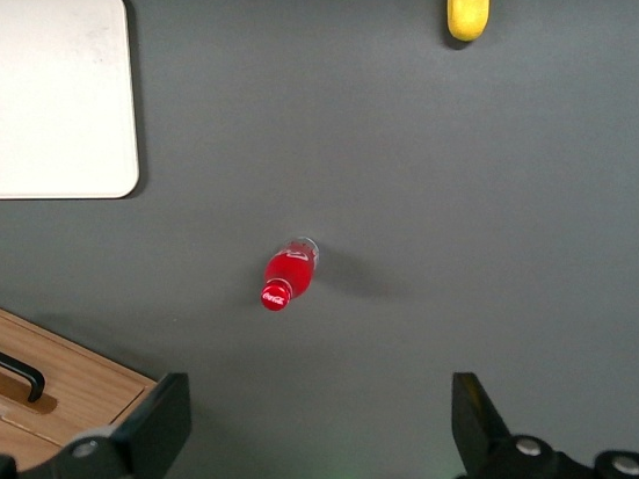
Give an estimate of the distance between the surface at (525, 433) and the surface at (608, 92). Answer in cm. 49.5 centimetres
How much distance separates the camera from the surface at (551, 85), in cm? 55.6 centimetres
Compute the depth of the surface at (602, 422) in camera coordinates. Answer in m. 0.641 metres
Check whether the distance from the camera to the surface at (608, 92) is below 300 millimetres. no
